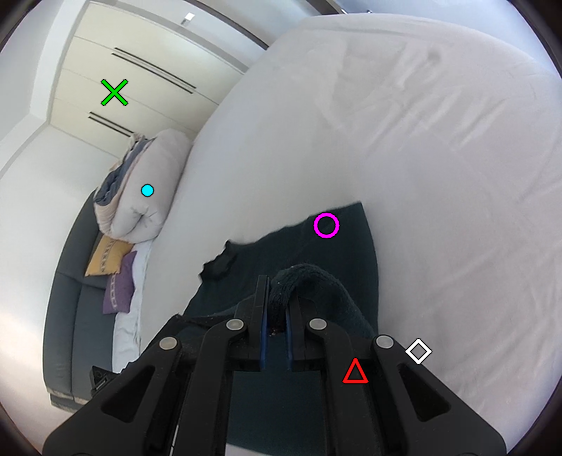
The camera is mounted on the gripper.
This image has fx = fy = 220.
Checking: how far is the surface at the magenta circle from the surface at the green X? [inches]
around 96.7in
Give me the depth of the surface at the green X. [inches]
around 55.6in
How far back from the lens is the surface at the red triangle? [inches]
around 2.0in
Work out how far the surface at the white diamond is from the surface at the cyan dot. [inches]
around 44.4in
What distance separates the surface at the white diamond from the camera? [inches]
around 5.2in
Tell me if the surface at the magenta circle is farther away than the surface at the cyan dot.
no
